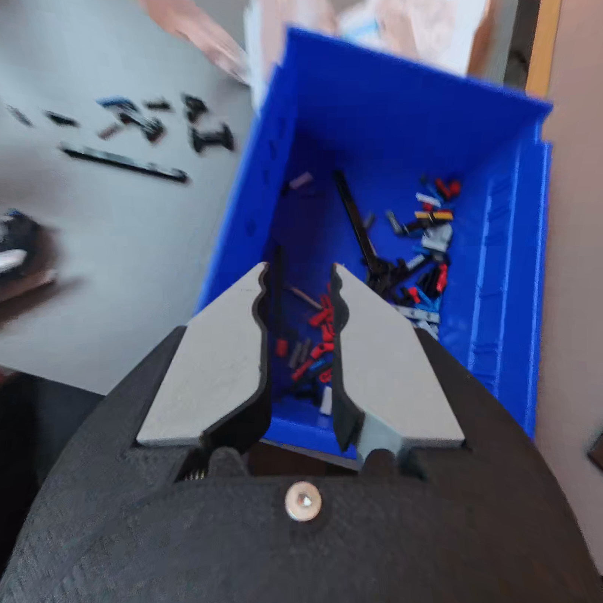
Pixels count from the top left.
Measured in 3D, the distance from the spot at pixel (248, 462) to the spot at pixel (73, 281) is 22.6 cm.
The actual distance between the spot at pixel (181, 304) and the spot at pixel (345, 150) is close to 22.8 cm.
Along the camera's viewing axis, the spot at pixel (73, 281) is 27.1 cm out.
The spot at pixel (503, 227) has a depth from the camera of 24.1 cm.
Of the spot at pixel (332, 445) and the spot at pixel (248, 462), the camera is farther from the spot at pixel (248, 462).
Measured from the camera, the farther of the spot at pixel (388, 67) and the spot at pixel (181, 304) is the spot at pixel (181, 304).
